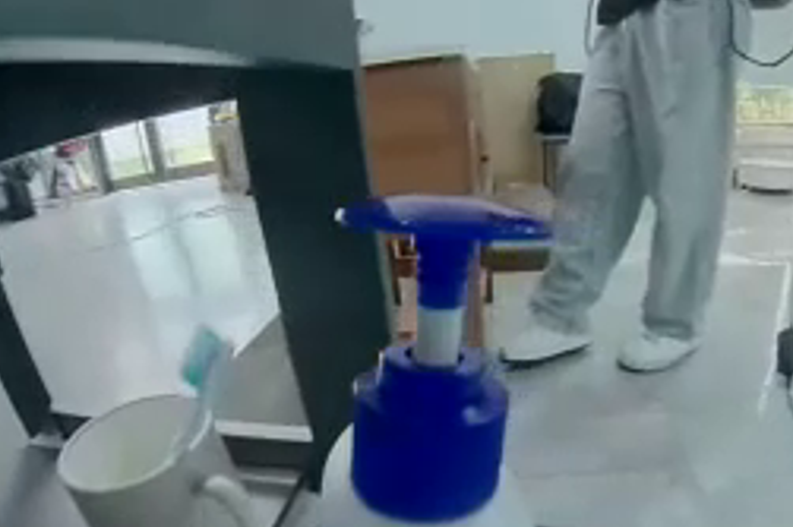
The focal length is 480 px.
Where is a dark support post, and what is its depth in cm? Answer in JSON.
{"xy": [301, 115], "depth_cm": 22.1}
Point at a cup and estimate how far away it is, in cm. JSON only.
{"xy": [140, 497], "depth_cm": 19.4}
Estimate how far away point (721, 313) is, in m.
1.40
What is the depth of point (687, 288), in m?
1.06
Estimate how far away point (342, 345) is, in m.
0.27
